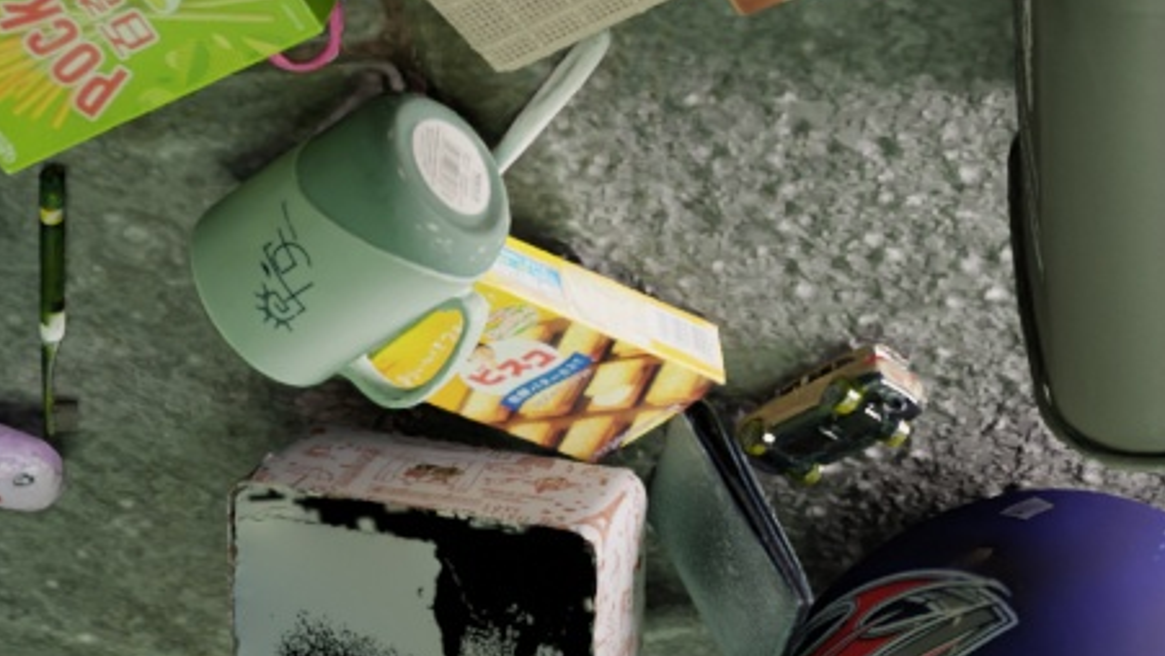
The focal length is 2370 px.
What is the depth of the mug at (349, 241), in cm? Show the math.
Edge pixels: (210, 321), (492, 152)
Actual span ≈ 12.9 cm
Span in the image = √((492 - 210)² + (321 - 152)²) = 329 px
Depth = focal length · actual span / span in the image = 2370 · 12.9 / 329 = 92.9 cm
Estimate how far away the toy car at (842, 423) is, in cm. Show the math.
Edge pixels: (753, 462), (918, 377)
Actual span ≈ 8.2 cm
Span in the image = √((918 - 753)² + (462 - 377)²) = 186 px
Depth = focal length · actual span / span in the image = 2370 · 8.2 / 186 = 104.5 cm
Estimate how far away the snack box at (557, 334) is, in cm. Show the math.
Edge pixels: (344, 374), (724, 365)
Actual span ≈ 16.2 cm
Span in the image = √((724 - 344)² + (374 - 365)²) = 380 px
Depth = focal length · actual span / span in the image = 2370 · 16.2 / 380 = 101.0 cm
